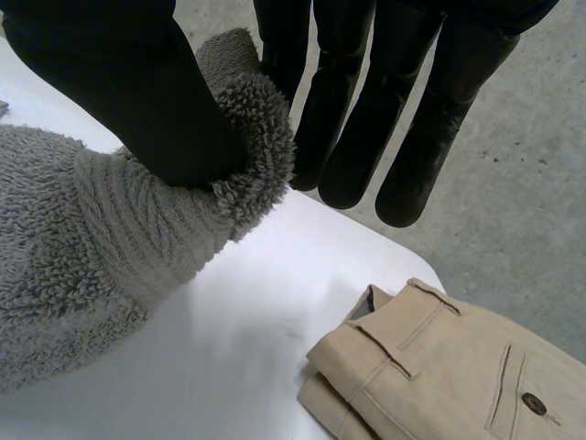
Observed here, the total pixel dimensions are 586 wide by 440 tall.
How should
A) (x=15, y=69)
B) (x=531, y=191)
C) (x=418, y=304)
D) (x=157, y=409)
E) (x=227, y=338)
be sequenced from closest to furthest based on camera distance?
(x=157, y=409) < (x=227, y=338) < (x=418, y=304) < (x=15, y=69) < (x=531, y=191)

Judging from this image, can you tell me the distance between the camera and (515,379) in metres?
0.27

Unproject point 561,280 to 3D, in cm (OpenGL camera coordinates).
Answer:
(50.4, -11.7, -66.2)

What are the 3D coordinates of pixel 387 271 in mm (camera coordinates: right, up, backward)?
(139, -78, -513)

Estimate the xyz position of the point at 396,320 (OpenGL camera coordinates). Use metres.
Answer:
(0.085, -0.082, -0.286)

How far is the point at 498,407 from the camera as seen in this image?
230mm

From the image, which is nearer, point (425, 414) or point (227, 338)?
point (425, 414)

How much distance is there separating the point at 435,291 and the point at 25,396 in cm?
32.1

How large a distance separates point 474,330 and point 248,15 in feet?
1.77

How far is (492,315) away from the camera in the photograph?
342mm

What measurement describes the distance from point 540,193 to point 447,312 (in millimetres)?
425

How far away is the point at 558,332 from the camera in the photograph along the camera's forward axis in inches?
27.57

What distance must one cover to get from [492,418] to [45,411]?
0.25m

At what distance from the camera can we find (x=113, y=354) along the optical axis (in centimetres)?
20.5

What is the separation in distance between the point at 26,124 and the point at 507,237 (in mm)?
738

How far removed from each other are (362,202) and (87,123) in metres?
0.45

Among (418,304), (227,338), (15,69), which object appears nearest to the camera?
(227,338)

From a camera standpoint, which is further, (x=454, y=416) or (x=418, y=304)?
(x=418, y=304)

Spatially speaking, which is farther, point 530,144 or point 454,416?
point 530,144

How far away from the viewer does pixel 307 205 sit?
0.61 metres

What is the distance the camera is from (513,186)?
0.61 m

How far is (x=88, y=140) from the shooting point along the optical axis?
1.384 feet

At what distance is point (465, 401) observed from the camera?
0.23 meters
